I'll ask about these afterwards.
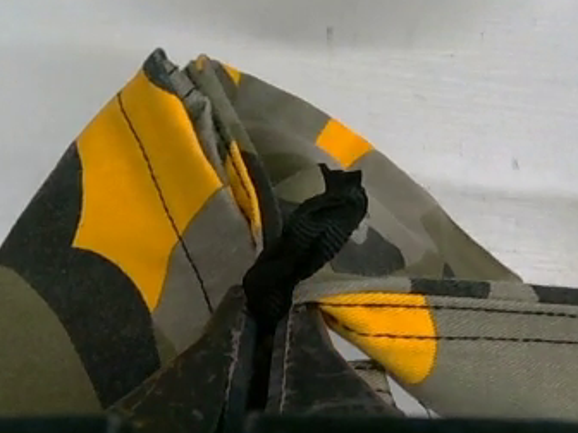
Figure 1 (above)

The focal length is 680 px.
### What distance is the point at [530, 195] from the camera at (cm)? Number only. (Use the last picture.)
36.6

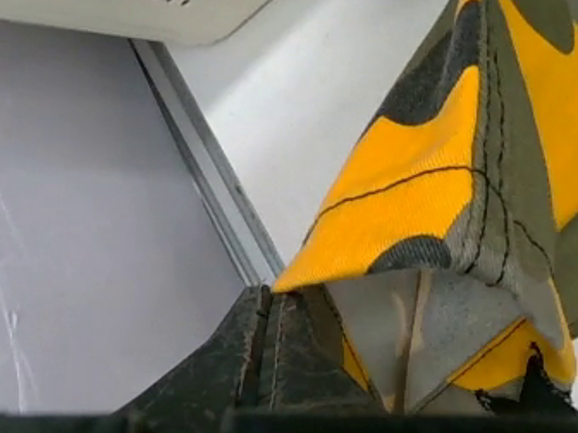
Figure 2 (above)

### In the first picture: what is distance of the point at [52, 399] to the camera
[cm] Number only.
17.4

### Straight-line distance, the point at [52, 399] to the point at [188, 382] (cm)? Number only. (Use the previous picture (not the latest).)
9.9

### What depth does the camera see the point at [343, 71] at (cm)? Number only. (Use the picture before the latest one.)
37.1

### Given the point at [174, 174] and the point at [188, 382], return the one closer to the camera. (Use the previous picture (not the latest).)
point at [188, 382]

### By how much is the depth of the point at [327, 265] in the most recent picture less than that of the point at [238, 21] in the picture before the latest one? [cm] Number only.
25.1

